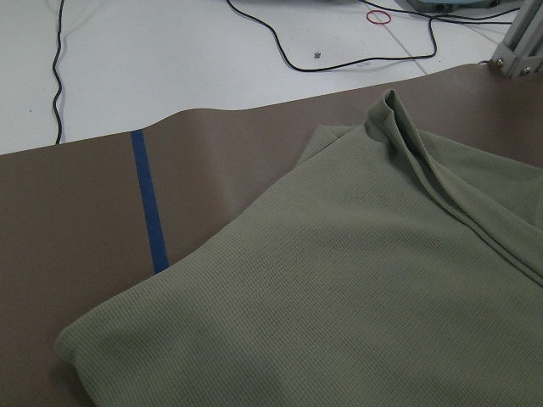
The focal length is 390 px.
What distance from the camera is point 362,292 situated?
263mm

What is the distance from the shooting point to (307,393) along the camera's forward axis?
0.225m

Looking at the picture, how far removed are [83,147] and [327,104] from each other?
219 millimetres

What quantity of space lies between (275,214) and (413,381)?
0.466 ft

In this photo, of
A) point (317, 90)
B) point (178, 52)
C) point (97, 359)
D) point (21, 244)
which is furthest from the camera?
point (178, 52)

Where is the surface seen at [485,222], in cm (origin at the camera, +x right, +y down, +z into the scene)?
(16.2, 1.3, 29.9)

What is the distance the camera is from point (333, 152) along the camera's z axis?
0.335 meters

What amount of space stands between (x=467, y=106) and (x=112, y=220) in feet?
1.100

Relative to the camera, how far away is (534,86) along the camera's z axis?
0.399 meters

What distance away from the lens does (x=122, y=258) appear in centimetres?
27.1

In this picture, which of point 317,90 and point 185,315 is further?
point 317,90

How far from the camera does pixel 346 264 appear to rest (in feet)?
0.900

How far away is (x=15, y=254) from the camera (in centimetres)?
26.9

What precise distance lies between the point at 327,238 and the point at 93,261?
163 millimetres

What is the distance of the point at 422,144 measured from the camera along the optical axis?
326 millimetres

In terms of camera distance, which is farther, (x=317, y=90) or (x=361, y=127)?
(x=317, y=90)

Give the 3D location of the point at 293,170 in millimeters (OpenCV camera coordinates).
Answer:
(17, -29, 321)

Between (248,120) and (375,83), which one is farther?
(375,83)

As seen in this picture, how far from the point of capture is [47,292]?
255 mm

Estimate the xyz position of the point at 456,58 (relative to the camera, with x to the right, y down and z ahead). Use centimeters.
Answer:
(28.8, -23.0, 61.3)

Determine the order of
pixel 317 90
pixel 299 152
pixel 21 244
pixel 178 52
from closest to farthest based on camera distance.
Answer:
pixel 21 244, pixel 299 152, pixel 317 90, pixel 178 52

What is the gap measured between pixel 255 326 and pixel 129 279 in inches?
3.54

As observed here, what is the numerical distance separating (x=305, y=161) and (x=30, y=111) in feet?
1.270
